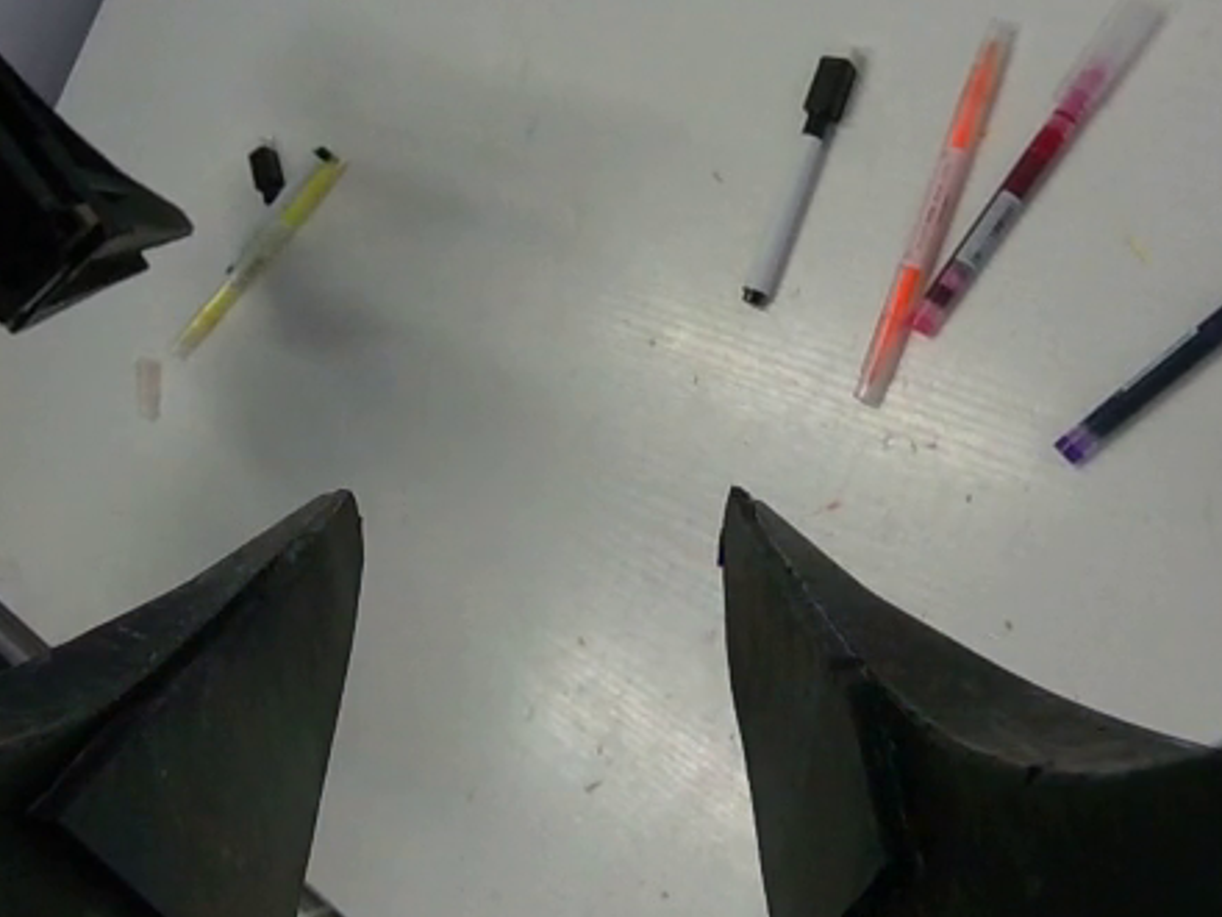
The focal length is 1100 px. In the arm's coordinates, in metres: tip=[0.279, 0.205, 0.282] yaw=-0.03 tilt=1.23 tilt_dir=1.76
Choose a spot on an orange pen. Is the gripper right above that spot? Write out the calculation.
Orange pen: pixel (992, 56)
Spot straight below the gripper: (968, 639)
Error right in the image ≈ 0.032 m
Error up in the image ≈ 0.215 m
Image right, in the arm's axes = (cos(yaw), sin(yaw)) = (cos(-0.03), sin(-0.03)) = (1.000, -0.030)
Image up, in the arm's axes = (-sin(yaw), cos(yaw)) = (0.030, 1.000)
Move = error right * image right + error up * image up = 0.032 * (1.000, -0.030) + 0.215 * (0.030, 1.000) = (0.038, 0.214) m
Target = tip + move = (0.279, 0.205) + (0.038, 0.214) = (0.317, 0.419) m
Length of the move = sqrt(0.038^2 + 0.214^2) = 0.217 m
Lined up (within 0.02 m)? 0.217 >= 0.02, so no
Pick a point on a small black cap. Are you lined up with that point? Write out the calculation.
Small black cap: pixel (826, 101)
Spot straight below the gripper: (968, 639)
Error right in the image ≈ -0.031 m
Error up in the image ≈ 0.208 m
Image right, in the arm's axes = (cos(yaw), sin(yaw)) = (cos(-0.03), sin(-0.03)) = (1.000, -0.030)
Image up, in the arm's axes = (-sin(yaw), cos(yaw)) = (0.030, 1.000)
Move = error right * image right + error up * image up = -0.031 * (1.000, -0.030) + 0.208 * (0.030, 1.000) = (-0.025, 0.209) m
Target = tip + move = (0.279, 0.205) + (-0.025, 0.209) = (0.254, 0.414) m
Length of the move = sqrt((-0.025)^2 + 0.209^2) = 0.210 m
Lined up (within 0.02 m)? 0.210 >= 0.02, so no
